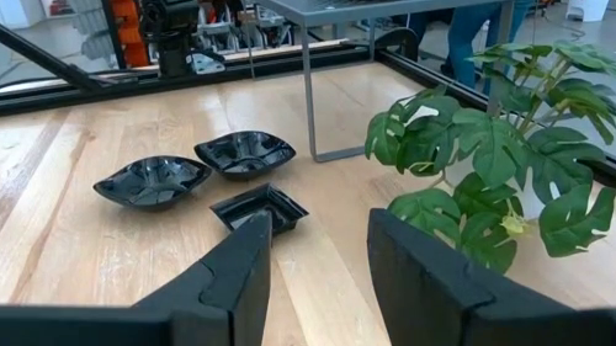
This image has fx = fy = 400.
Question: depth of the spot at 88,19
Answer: ~243.9 centimetres

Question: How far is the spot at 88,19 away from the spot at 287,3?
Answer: ~259.8 centimetres

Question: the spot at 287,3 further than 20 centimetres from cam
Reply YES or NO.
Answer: YES

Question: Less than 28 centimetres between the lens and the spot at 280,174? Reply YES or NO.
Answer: NO

